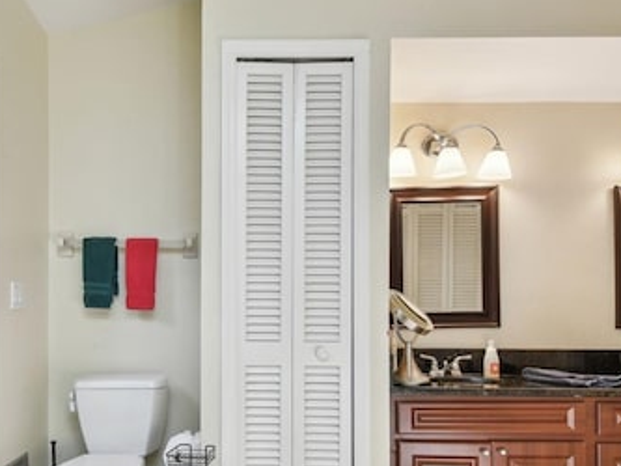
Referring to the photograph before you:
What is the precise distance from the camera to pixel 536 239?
3295 millimetres

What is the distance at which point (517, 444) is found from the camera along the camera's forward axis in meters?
2.57

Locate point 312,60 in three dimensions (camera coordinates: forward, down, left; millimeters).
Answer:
(2525, -701, 7)

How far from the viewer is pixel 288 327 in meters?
2.40

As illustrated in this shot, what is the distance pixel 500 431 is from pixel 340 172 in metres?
1.29

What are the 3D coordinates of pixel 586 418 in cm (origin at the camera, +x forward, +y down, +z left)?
(262, 80, -115)

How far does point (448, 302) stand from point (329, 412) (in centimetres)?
109

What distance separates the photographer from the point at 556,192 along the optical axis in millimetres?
3325

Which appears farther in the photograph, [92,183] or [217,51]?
[92,183]

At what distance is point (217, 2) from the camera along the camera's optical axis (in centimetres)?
247

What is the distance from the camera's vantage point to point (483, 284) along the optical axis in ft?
10.6

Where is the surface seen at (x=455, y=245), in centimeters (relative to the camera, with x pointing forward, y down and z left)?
(324, 8, -74)

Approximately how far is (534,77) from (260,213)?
1.54m

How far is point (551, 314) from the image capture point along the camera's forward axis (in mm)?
3266

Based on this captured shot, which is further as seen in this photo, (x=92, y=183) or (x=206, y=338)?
(x=92, y=183)

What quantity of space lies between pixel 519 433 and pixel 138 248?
75.2 inches

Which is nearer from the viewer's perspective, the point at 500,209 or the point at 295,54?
the point at 295,54

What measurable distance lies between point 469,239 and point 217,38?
1669 millimetres

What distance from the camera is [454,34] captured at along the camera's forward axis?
262 centimetres

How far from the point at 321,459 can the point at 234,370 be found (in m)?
0.51

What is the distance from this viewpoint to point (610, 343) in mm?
3292
